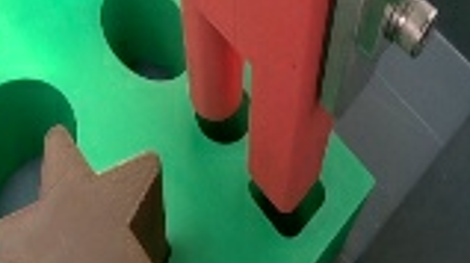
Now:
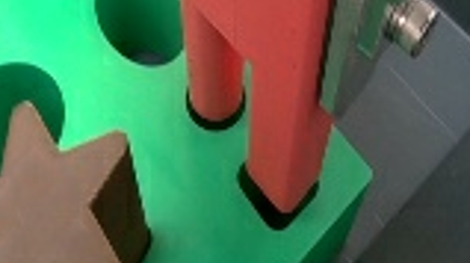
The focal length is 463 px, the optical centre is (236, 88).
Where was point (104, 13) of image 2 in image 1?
[109, 27]
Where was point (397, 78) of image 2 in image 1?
[386, 85]
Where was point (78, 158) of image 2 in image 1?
[113, 179]
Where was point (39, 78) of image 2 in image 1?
[49, 93]
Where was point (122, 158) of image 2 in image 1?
[155, 178]
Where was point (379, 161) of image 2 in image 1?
[373, 165]
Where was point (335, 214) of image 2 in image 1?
[342, 220]
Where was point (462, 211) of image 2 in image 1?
[454, 212]
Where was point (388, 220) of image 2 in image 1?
[383, 221]
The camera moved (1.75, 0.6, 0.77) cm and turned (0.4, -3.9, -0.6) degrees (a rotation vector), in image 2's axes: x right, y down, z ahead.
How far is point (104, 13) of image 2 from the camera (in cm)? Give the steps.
In image 1: (109, 27)
Lens distortion: small, but non-square pixels can throw off triangulation
Depth by eye ≈ 24.4 cm
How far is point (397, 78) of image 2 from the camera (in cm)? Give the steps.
In image 1: (386, 85)
Lens distortion: small
With the camera's turn undone = (386, 85) rotated by (-0.4, 3.9, 0.6) degrees = (422, 90)
Shift in x = 422 - 397 = 25 px
Pixels from centre = 422 - 236 = 186 px
Depth = (focal length · move right - pixels from centre · move ahead) / shift = (463 · 1.75 - 186 · 0.77) / 25 = (810.25 - 143.22) / 25 = 667.03 / 25 = 26.7 cm
